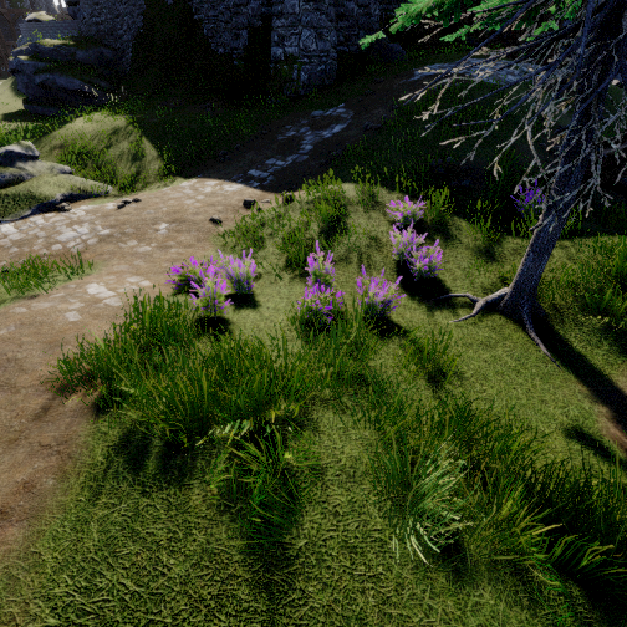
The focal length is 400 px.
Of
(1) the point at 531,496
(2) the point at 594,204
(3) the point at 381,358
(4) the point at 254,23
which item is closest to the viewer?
(1) the point at 531,496

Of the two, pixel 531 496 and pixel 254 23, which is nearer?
pixel 531 496

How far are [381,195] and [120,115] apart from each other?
14.5 m

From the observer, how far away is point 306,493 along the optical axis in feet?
9.73

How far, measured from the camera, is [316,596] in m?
2.52

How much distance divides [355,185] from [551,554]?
273 inches

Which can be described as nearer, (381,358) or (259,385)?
(259,385)

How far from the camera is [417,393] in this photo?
13.6 feet

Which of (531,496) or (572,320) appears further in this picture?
(572,320)

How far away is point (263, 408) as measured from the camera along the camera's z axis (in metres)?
3.48

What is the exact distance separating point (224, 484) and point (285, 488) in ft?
1.55

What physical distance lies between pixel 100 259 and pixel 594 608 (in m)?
8.67

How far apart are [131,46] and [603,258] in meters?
26.6

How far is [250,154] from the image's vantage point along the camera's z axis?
39.8 feet

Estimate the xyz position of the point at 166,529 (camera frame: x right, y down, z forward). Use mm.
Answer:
(-998, 1462, 2810)

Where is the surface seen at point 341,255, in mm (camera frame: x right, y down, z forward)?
(498, -1023, 6899)

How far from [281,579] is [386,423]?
1.44m

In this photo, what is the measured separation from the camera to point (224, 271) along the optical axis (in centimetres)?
611

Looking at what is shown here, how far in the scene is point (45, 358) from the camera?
445cm

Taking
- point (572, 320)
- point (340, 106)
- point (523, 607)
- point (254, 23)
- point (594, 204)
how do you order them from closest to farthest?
1. point (523, 607)
2. point (572, 320)
3. point (594, 204)
4. point (340, 106)
5. point (254, 23)

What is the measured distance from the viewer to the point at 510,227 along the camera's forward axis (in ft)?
22.6

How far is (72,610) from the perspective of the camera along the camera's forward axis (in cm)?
252

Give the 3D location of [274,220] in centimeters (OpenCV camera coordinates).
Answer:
(-77, -187, 793)
